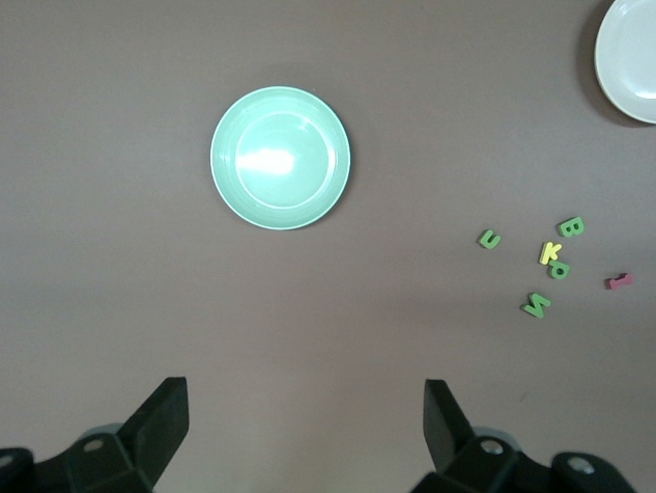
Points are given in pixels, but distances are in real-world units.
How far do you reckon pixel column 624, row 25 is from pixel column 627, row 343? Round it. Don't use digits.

Forty-six centimetres

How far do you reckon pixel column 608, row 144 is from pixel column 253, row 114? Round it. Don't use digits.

Fifty-two centimetres

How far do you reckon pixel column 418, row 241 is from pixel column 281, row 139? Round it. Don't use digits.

Twenty-five centimetres

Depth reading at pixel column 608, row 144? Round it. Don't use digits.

Fifty-seven centimetres

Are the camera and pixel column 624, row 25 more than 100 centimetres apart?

No

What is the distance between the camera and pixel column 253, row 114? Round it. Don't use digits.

Fifty-eight centimetres

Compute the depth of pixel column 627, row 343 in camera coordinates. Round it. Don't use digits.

Sixty-one centimetres

